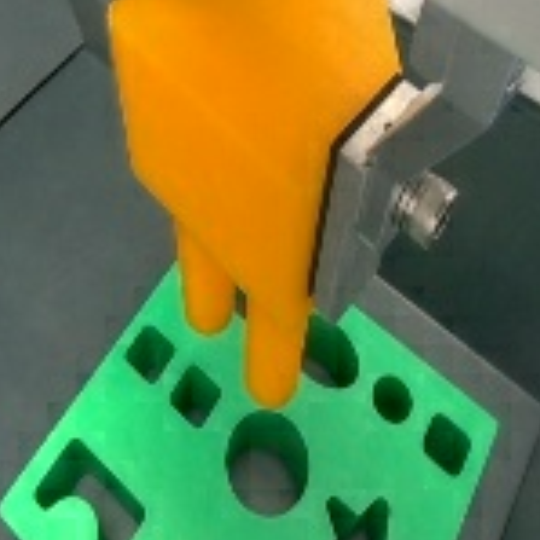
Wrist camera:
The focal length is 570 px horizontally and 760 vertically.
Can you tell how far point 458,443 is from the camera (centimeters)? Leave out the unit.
38.9

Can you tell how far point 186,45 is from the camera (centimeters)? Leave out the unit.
14.1

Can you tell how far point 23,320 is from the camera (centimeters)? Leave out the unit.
43.4

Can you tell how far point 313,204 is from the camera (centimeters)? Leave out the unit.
12.7

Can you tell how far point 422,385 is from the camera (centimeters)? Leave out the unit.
39.3

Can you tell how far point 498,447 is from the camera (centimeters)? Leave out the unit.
43.3

